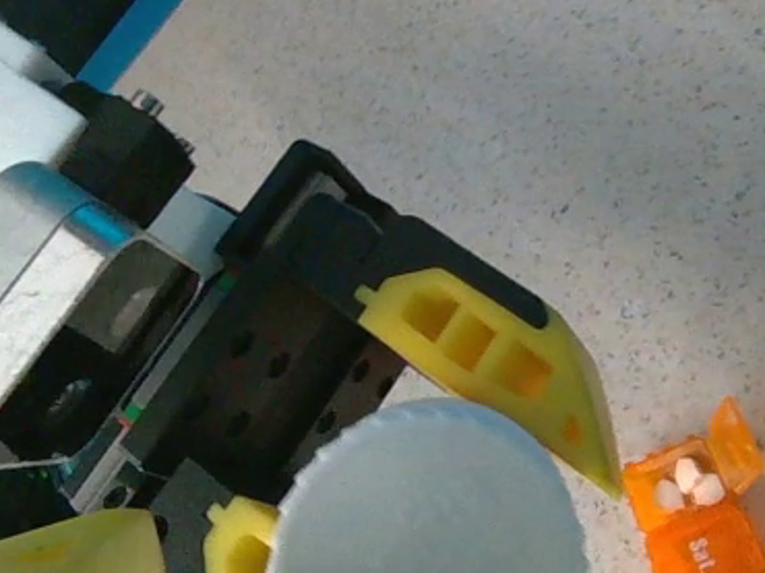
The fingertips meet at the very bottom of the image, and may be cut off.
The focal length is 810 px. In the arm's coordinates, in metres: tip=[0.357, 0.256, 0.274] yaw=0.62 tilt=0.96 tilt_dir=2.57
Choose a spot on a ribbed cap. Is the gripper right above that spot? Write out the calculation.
Ribbed cap: at (429, 561)
Where the gripper would land: (515, 552)
Error right in the image ≈ -0.011 m
Error up in the image ≈ -0.001 m
Image right, in the arm's axes = (cos(yaw), sin(yaw)) = (cos(0.62), sin(0.62)) = (0.814, 0.581)
Image up, in the arm's axes = (-sin(yaw), cos(yaw)) = (-0.581, 0.814)
Move = error right × image right + error up × image up = -0.011 × (0.814, 0.581) + (-0.001) × (-0.581, 0.814) = (-0.008, -0.007) m
New position = tip + move = (0.357, 0.256) + (-0.008, -0.007) = (0.349, 0.249) m
Distance to move = √((-0.008)² + (-0.007)²) = 0.011 m
Lined up (within 0.02 m)? 0.011 < 0.02, so yes
